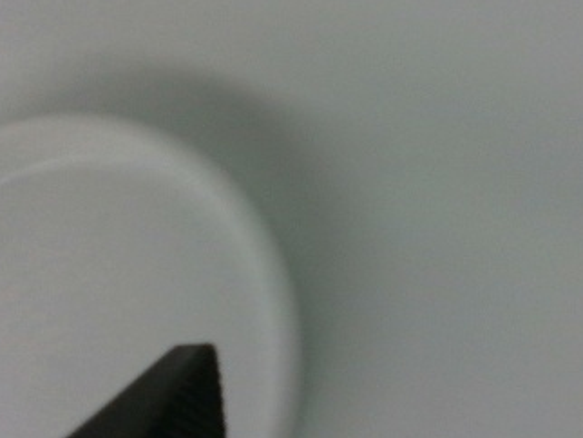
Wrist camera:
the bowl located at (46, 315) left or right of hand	Left.
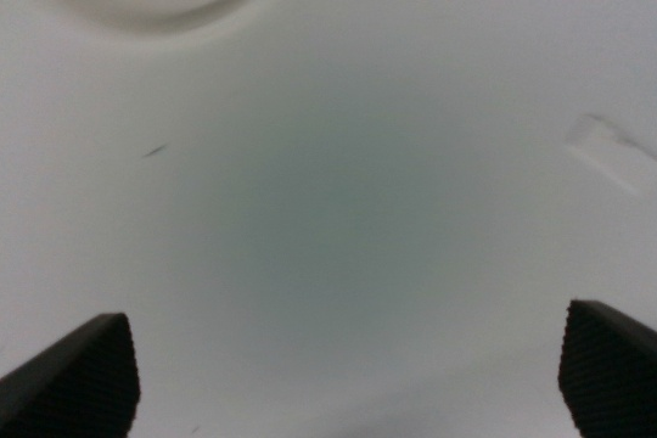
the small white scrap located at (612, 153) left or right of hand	Right.
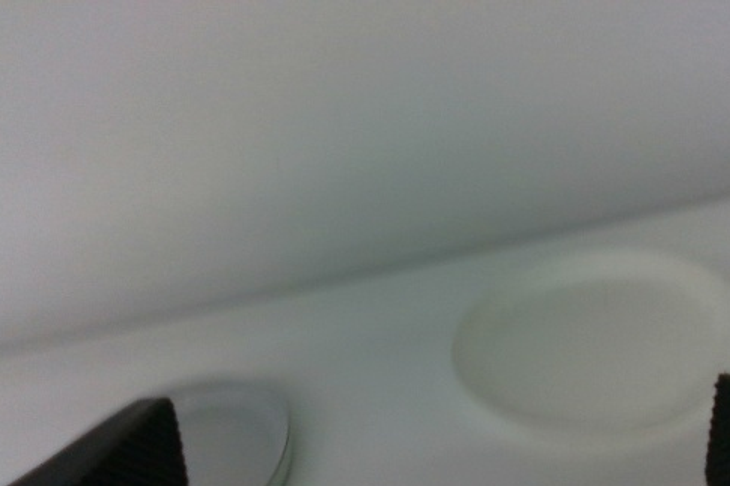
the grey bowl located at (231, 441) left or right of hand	Left.
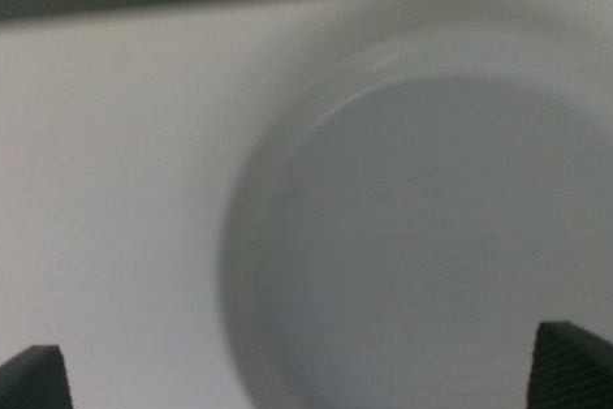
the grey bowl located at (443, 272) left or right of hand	Right.
